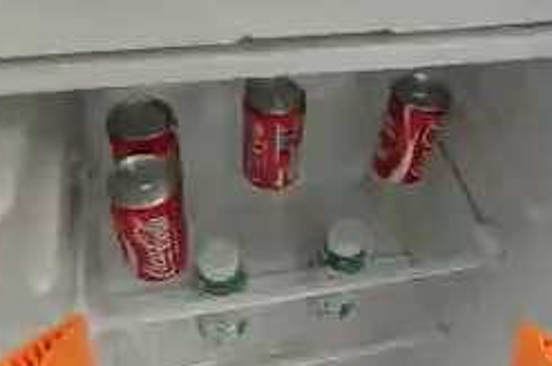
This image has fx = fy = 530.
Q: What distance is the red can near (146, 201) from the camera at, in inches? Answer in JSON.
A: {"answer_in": 15.3}
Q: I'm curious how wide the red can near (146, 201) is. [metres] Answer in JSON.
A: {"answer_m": 0.051}
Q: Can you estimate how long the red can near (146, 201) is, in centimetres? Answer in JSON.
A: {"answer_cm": 10.8}
